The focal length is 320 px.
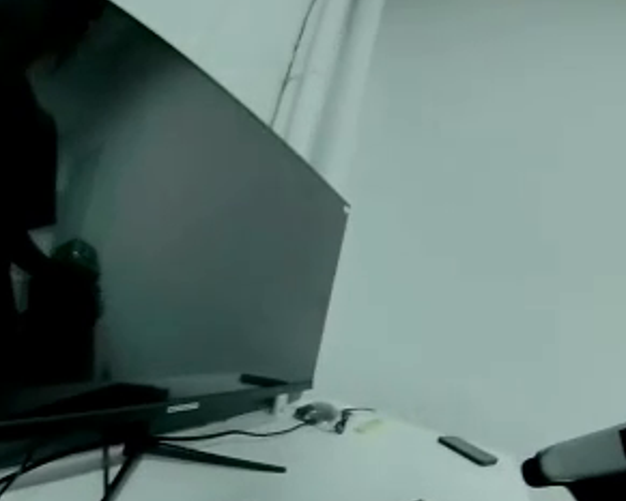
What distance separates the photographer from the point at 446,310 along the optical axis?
0.88m

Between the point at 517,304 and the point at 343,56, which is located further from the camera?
the point at 343,56

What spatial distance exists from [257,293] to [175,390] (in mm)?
168

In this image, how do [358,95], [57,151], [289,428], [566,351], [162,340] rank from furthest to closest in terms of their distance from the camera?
[358,95] > [566,351] > [289,428] > [162,340] > [57,151]

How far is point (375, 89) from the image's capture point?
3.807 feet

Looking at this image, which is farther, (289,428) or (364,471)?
(289,428)

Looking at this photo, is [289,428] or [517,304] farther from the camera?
[517,304]

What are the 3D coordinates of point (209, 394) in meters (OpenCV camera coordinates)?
(-0.132, 0.175, 0.369)

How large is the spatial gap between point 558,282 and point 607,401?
35.8cm

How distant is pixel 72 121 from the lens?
0.23 m

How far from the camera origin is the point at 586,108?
2.789 ft

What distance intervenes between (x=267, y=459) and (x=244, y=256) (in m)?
0.32

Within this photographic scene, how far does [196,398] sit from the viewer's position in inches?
13.85

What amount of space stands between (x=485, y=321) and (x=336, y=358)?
0.47 meters

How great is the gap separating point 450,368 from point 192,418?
2.307 feet

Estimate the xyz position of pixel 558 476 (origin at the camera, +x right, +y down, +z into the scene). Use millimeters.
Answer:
(170, 142, 151)

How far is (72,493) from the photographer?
9.50 inches

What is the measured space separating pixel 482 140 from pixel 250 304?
903 mm

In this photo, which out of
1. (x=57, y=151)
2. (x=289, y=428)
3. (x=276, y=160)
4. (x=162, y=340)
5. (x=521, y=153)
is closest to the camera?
(x=57, y=151)

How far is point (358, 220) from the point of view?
1.07m

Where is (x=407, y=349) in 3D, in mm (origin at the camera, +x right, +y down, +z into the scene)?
(281, 282, 902)

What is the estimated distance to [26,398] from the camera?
194 mm

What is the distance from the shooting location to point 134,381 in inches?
11.10
